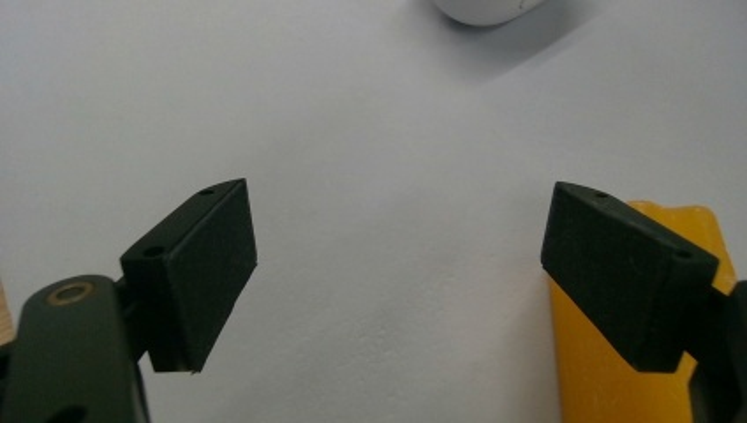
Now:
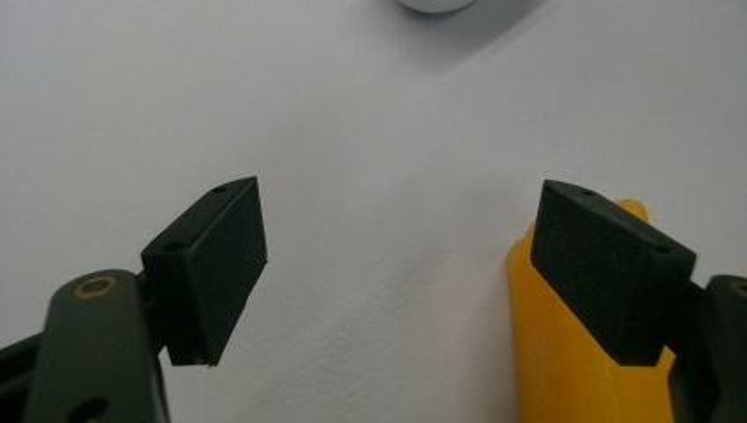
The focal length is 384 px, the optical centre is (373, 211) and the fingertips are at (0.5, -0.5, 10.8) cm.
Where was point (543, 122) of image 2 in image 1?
[580, 136]
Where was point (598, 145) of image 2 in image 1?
[633, 161]
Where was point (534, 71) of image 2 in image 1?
[572, 87]
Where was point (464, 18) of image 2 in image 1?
[506, 32]
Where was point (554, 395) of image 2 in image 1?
[617, 400]
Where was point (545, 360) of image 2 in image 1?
[601, 364]
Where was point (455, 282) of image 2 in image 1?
[495, 287]
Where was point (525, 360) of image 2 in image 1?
[574, 365]
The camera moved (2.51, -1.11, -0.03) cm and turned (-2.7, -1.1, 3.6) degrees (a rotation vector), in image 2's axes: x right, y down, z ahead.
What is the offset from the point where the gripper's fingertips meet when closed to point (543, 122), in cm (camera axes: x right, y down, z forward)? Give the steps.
In image 1: (580, 136)
Lens distortion: small
With the camera's turn undone = (580, 136) rotated by (2.7, 1.1, -3.6) degrees = (586, 103)
Shift in x = 586 - 543 = 43 px
Pixels from centre = 586 - 373 = 213 px
Depth = (focal length * move right - pixels from centre * move ahead) / shift = (384 * 2.51 - 213 * (-0.03)) / 43 = (963.84 - (-6.39)) / 43 = 970.23 / 43 = 22.6 cm
Right of the camera = (x - centre x) * depth / focal length = (543 - 373) * 22.6 / 384 = 10.0 cm
Down from the camera = (y - centre y) * depth / focal length = (122 - 211) * 22.6 / 384 = -5.2 cm
Offset = (right, down, depth) - fingertips = (10.0, -5.2, 22.6) - (0.5, -0.5, 10.8) = (9.5, -4.7, 11.8) cm
Is that point where the fingertips would close? no
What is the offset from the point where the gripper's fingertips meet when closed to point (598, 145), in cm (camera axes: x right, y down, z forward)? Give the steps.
In image 1: (633, 161)
Lens distortion: small
With the camera's turn undone = (633, 161) rotated by (2.7, 1.1, -3.6) degrees = (642, 125)
Shift in x = 642 - 598 = 44 px
Pixels from centre = 642 - 373 = 269 px
Depth = (focal length * move right - pixels from centre * move ahead) / shift = (384 * 2.51 - 269 * (-0.03)) / 44 = (963.84 - (-8.07)) / 44 = 971.91 / 44 = 22.1 cm
Right of the camera = (x - centre x) * depth / focal length = (598 - 373) * 22.1 / 384 = 12.9 cm
Down from the camera = (y - centre y) * depth / focal length = (145 - 211) * 22.1 / 384 = -3.8 cm
Offset = (right, down, depth) - fingertips = (12.9, -3.8, 22.1) - (0.5, -0.5, 10.8) = (12.4, -3.3, 11.3) cm
Is that point where the fingertips would close? no
